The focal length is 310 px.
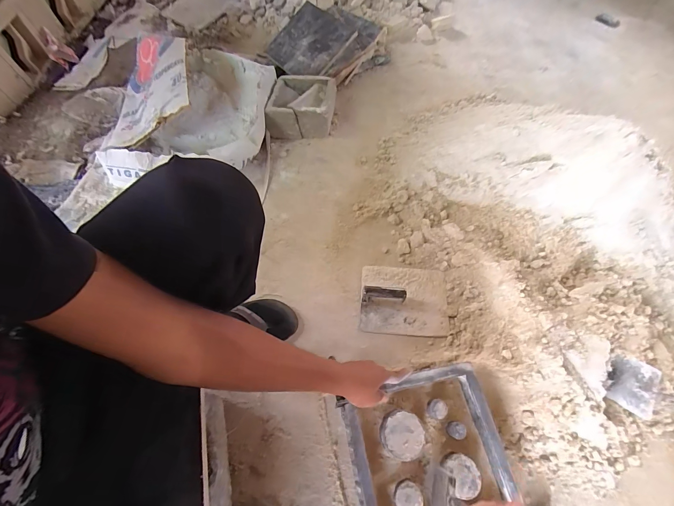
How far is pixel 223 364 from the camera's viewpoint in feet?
1.057

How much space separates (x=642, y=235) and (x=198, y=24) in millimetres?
1624

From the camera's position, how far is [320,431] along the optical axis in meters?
0.622

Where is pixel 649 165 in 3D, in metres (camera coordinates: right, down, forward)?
(0.624, -0.174, 0.613)

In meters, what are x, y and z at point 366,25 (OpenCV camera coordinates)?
(0.105, -0.799, 1.077)

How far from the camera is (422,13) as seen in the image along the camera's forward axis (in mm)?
1232

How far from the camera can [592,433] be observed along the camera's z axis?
0.575 metres

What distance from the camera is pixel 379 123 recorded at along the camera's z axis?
3.370ft

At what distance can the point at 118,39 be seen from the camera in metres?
1.198

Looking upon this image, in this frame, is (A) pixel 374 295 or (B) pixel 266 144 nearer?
(A) pixel 374 295

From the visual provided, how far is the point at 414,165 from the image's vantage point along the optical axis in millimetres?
863

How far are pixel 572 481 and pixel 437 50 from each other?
1.371m

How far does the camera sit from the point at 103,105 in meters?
1.019

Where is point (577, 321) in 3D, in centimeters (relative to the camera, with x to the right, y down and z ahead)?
(51.0, 14.6, 64.9)

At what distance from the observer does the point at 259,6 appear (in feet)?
4.160

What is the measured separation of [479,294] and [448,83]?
0.759m

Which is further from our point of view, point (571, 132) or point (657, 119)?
point (657, 119)

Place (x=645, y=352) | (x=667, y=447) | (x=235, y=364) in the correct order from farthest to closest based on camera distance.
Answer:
(x=645, y=352) → (x=667, y=447) → (x=235, y=364)

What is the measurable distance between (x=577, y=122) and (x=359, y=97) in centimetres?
66.9

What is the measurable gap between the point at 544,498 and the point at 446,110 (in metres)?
1.027

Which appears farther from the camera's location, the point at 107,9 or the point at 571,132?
the point at 107,9

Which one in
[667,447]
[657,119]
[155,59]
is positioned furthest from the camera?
[657,119]

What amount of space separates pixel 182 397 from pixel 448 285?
590 millimetres
